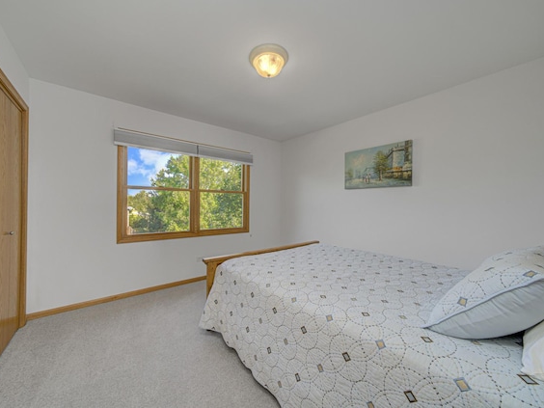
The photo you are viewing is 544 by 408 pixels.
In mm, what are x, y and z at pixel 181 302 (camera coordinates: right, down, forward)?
(-1102, 1199, 2648)

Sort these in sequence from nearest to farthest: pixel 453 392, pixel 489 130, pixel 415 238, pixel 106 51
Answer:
pixel 453 392 → pixel 106 51 → pixel 489 130 → pixel 415 238

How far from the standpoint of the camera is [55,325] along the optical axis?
2086 millimetres

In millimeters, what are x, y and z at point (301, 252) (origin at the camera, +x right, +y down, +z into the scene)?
(328, 548, 2511)

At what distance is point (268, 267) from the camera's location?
189 cm

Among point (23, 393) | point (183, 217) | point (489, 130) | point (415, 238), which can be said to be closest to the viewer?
point (23, 393)

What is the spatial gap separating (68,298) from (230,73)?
2.99 meters

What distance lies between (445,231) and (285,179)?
2.62 meters

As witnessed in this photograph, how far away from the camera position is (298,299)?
1367mm

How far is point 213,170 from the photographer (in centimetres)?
363

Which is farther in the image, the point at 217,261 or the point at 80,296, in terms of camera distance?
the point at 80,296

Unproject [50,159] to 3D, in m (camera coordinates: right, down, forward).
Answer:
(-2.39, -0.48, 2.30)

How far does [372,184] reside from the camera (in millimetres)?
3088

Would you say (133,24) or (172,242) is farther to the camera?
(172,242)

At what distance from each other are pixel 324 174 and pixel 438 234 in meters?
1.75

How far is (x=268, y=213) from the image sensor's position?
14.2 feet

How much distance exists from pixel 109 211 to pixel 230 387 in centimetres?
238

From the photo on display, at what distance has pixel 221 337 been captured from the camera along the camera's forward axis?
6.60 ft

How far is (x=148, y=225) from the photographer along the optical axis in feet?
9.76

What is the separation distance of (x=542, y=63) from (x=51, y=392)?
4.52 meters

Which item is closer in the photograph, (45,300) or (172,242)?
(45,300)

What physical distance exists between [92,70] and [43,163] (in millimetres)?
1111

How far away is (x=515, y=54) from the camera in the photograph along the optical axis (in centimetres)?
196
